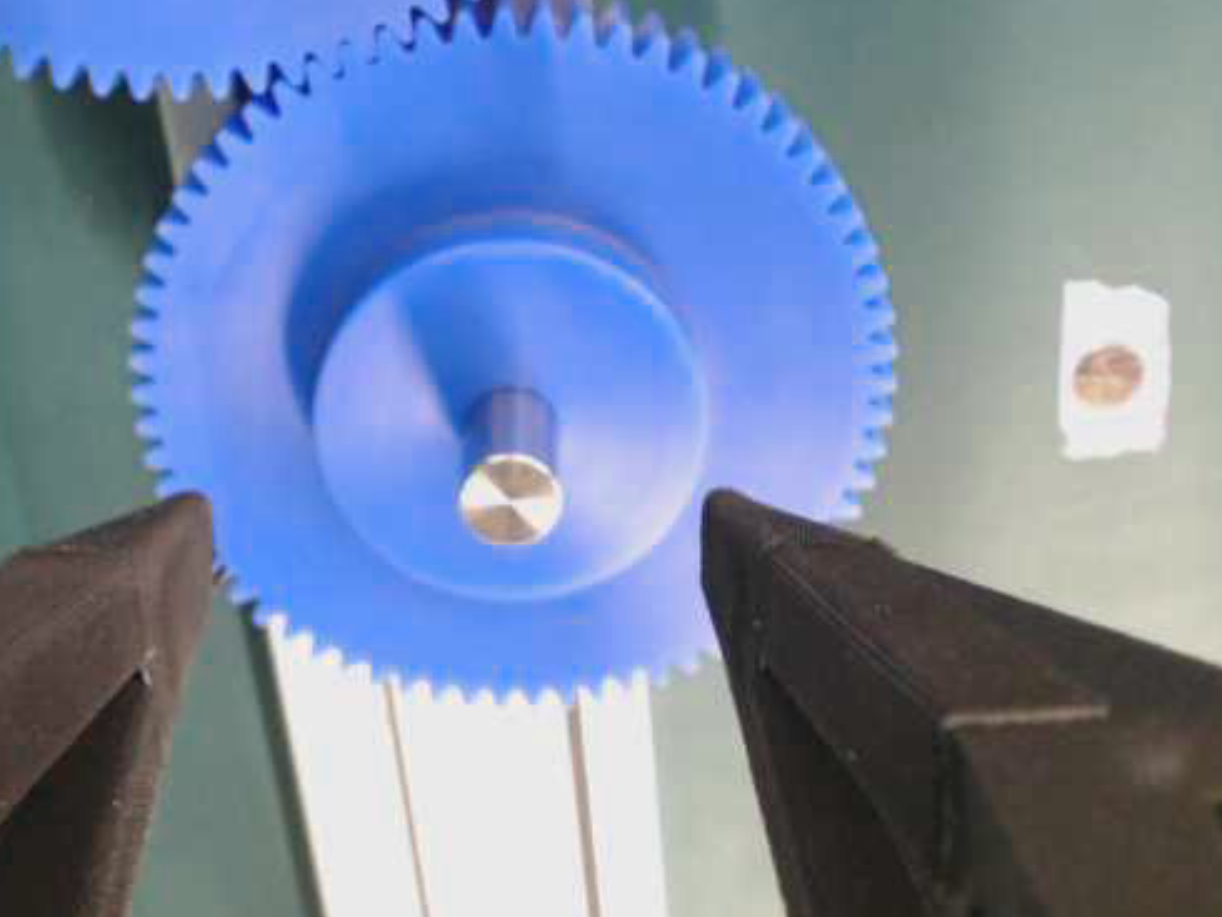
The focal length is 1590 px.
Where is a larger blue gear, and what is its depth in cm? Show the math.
Position in the image: (578, 213)
Edge pixels: (152, 444), (880, 267)
Size in the image = √((880 - 152)² + (444 - 267)²) = 749 px
Real size ≈ 9.8 cm
Depth = focal length × real size / size in the image = 1590 × 9.8 / 749 = 20.8 cm
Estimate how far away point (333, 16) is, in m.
0.187
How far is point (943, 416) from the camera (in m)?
0.270
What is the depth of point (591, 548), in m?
0.209
